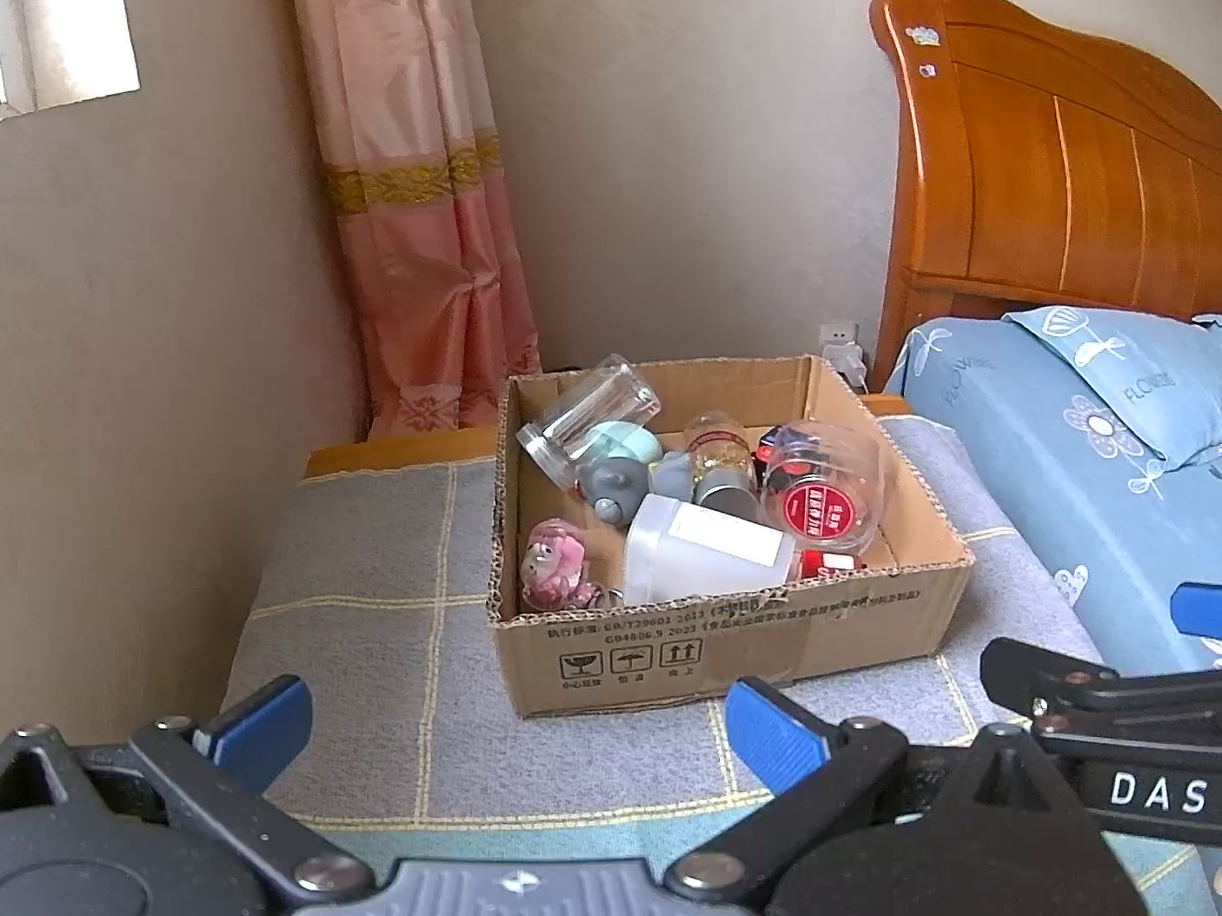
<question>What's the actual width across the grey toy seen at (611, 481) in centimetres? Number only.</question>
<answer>4.0</answer>
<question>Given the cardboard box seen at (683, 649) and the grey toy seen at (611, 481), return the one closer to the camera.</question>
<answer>cardboard box</answer>
